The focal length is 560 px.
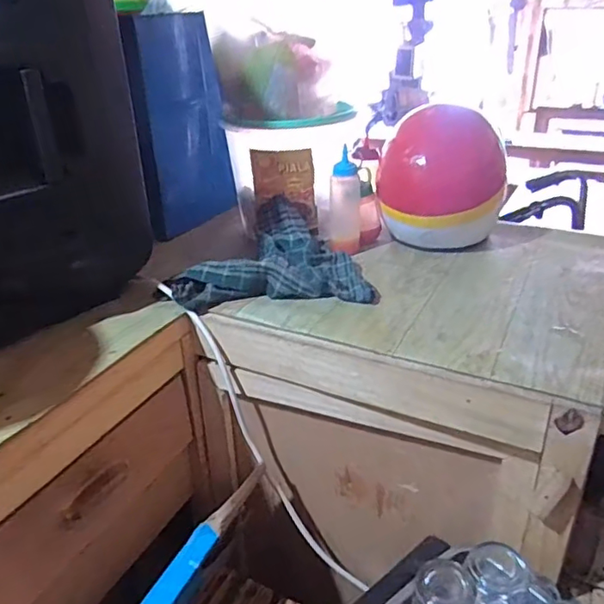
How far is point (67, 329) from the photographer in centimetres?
85.0

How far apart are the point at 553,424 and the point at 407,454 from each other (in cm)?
22.9

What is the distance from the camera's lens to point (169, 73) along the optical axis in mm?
1195

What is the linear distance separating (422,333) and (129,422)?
43.3cm

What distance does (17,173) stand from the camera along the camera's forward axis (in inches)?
27.88

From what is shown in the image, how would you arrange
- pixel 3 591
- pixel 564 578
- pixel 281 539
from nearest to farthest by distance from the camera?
1. pixel 3 591
2. pixel 564 578
3. pixel 281 539

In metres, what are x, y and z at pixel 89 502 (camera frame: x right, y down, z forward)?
(-0.284, 0.267, 0.742)

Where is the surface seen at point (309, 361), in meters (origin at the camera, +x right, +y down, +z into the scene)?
(0.010, 0.086, 0.798)

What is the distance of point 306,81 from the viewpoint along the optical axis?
0.96 m

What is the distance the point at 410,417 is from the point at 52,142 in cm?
60.1

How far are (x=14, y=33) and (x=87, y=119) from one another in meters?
0.13

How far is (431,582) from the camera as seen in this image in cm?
64.1

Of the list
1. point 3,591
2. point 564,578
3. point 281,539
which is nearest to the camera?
point 3,591

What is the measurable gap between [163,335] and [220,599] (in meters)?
0.43

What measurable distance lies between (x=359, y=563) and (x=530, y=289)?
535 millimetres

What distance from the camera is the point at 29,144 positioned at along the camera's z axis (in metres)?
0.71

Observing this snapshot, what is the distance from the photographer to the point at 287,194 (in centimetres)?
103.7

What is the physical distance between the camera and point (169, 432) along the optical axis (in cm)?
88.8

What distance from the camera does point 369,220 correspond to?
1102mm

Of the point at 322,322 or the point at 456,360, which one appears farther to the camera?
the point at 322,322

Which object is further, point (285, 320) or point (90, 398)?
point (285, 320)

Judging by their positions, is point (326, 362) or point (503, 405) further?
point (326, 362)

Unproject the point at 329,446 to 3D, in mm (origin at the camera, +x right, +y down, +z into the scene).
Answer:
(43, 227, 877)
